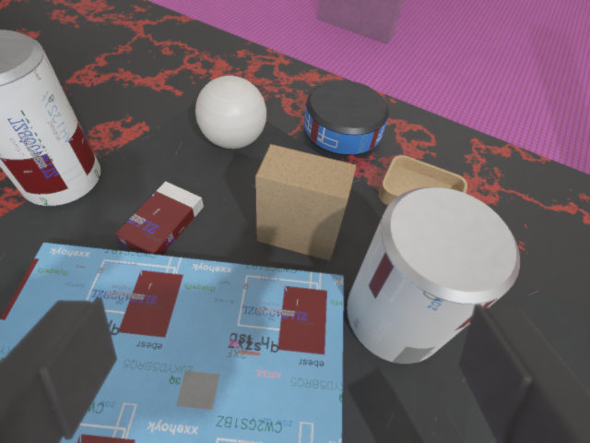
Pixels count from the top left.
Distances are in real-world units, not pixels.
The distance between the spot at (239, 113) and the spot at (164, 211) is 4 in.
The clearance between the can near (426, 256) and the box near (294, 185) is 1 in.
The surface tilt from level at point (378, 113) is 1°.
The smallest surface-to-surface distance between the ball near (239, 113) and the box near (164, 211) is 2 in.
